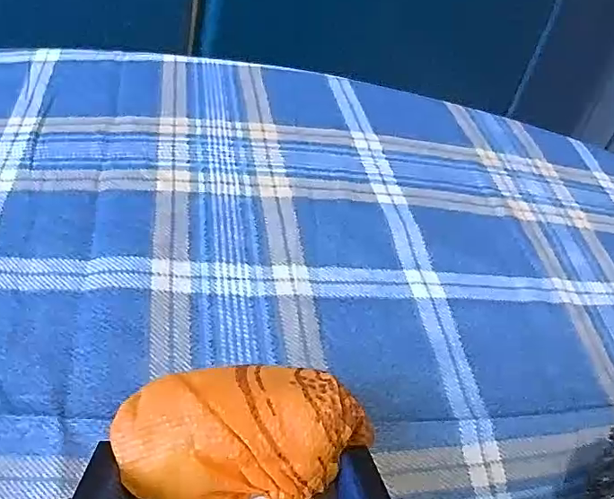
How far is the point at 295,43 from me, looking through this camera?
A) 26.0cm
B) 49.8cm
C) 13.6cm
B) 49.8cm
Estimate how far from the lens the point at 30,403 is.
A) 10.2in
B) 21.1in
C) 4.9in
C) 4.9in
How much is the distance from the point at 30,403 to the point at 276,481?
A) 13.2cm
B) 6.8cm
B) 6.8cm
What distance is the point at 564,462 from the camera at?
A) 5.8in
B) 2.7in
A) 5.8in
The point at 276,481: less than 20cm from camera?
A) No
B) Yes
B) Yes
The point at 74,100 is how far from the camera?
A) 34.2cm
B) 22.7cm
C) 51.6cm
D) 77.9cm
B) 22.7cm
